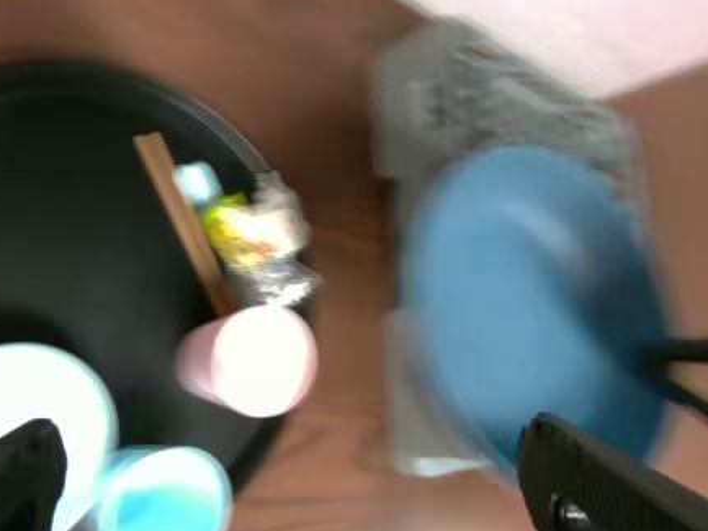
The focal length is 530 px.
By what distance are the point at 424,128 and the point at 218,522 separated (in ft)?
1.418

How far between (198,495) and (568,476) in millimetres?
308

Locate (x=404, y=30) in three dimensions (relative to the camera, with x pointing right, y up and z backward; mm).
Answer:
(64, 306, -693)

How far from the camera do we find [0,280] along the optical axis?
330 mm

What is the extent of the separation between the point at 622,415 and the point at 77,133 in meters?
0.422

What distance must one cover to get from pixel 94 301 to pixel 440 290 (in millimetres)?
247

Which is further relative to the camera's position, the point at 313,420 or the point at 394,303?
the point at 394,303

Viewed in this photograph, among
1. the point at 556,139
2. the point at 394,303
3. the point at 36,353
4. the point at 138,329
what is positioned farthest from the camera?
the point at 556,139

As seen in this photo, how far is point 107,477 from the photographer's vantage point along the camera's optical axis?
0.320 metres

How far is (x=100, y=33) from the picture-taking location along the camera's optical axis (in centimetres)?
40.4

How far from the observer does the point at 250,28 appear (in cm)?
51.5

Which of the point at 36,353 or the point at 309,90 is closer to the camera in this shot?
the point at 36,353

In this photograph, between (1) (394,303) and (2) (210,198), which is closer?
(2) (210,198)

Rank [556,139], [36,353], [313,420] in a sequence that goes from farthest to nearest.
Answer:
1. [556,139]
2. [313,420]
3. [36,353]

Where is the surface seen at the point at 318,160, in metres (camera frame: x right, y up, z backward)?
(-0.039, 0.110, -0.554)

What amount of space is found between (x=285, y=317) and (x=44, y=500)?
30.4 centimetres

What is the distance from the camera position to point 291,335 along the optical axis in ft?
1.277

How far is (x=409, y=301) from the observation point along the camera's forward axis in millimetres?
293

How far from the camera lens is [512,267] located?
360mm

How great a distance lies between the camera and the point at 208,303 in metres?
0.438

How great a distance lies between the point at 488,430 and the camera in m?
0.306

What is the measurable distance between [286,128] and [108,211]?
210 millimetres

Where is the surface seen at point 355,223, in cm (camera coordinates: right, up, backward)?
(0.0, 4.6, -58.1)
